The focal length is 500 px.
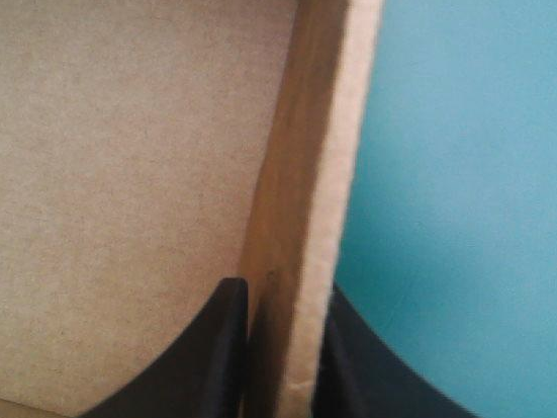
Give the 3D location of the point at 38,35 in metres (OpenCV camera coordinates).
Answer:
(-0.081, -0.059, 0.167)

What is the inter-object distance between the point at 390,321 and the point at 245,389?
0.07m

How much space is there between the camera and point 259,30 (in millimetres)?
160

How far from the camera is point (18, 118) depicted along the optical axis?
17.0 centimetres

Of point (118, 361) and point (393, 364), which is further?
point (118, 361)

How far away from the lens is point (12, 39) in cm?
16.8

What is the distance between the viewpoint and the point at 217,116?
0.16m

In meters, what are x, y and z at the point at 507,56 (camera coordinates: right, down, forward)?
(0.074, -0.050, 0.162)

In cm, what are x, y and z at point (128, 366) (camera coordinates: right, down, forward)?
(-5.1, 5.4, 17.5)

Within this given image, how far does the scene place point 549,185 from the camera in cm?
16.3

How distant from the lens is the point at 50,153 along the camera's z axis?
170mm

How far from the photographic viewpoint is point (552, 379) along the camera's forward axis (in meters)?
0.17

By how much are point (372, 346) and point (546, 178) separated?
107mm

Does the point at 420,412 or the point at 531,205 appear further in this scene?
the point at 531,205

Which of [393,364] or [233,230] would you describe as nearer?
[393,364]

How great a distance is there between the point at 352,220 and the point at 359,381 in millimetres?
98

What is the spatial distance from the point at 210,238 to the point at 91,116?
0.189 ft

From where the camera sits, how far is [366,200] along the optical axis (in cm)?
17.2

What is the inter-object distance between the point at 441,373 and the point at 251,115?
0.11 m

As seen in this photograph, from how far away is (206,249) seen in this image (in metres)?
0.17
